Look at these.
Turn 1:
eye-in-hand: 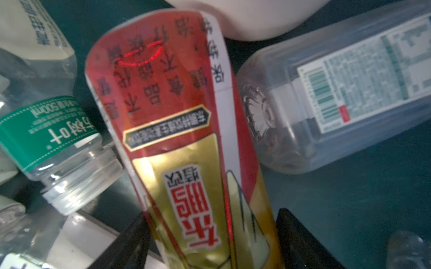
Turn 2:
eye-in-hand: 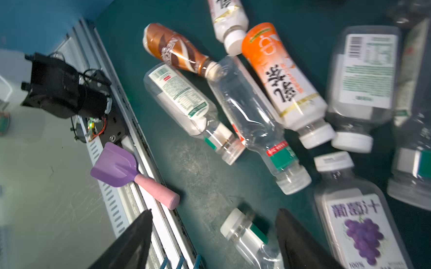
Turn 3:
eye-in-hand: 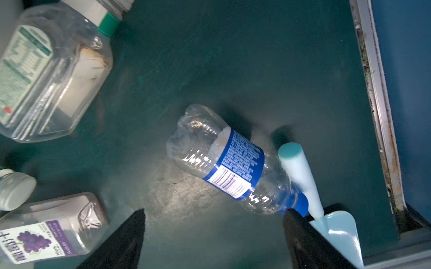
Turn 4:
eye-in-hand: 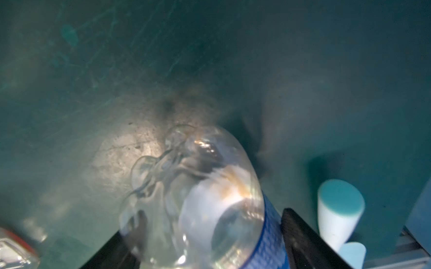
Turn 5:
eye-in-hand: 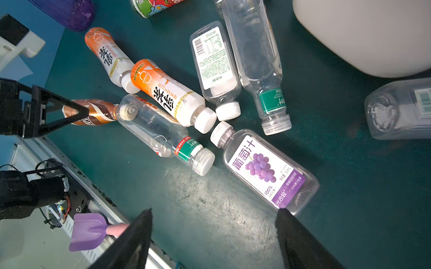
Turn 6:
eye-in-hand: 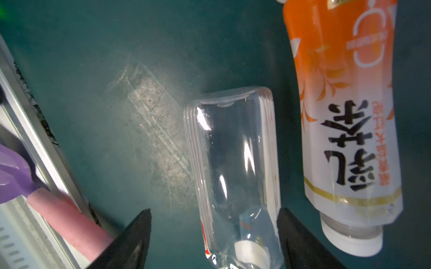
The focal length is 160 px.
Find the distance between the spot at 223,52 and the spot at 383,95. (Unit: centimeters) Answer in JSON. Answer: {"estimate_cm": 11.1}
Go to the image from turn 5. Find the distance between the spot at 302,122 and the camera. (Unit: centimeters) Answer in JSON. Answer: {"estimate_cm": 25.6}
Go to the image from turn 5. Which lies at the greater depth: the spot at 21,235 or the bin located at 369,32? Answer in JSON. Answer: {"estimate": "spot at 21,235"}
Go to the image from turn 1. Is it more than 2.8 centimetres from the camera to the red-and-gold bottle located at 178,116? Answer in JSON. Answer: {"estimate": true}
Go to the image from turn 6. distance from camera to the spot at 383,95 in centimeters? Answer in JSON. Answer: {"estimate_cm": 9.6}
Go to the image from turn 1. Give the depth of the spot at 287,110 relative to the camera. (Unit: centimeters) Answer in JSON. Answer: {"estimate_cm": 6.4}
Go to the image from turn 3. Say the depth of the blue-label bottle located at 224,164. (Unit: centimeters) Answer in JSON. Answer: {"estimate_cm": 14.4}
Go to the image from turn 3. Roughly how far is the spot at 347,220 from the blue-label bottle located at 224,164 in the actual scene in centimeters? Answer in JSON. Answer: {"estimate_cm": 19.0}
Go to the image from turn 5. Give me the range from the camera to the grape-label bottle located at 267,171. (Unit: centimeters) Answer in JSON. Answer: {"estimate_cm": 23.3}
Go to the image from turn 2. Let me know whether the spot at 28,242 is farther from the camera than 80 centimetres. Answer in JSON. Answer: {"estimate": false}
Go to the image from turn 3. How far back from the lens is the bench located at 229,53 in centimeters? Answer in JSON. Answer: {"estimate_cm": 16.8}
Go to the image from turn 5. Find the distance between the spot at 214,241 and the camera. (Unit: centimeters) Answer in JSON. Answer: {"estimate_cm": 29.6}
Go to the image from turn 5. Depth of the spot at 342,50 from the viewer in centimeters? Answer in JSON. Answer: {"estimate_cm": 21.6}
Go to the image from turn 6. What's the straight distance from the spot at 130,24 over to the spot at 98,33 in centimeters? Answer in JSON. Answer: {"estimate_cm": 3.2}
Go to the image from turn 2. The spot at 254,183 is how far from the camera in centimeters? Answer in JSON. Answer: {"estimate_cm": 27.2}
